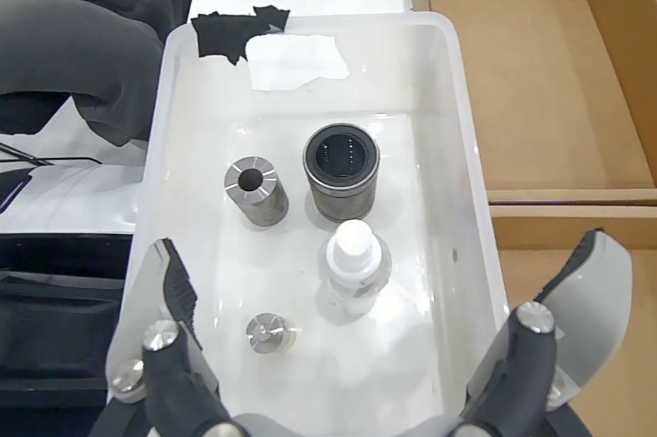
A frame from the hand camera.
Check the length of the paper label at [297, 64].

0.073 m.

I need the actual distance from the small metal stud at [268, 330] to the grey slotted metal cylinder at [256, 191], not the on-screen one.

0.094 m.

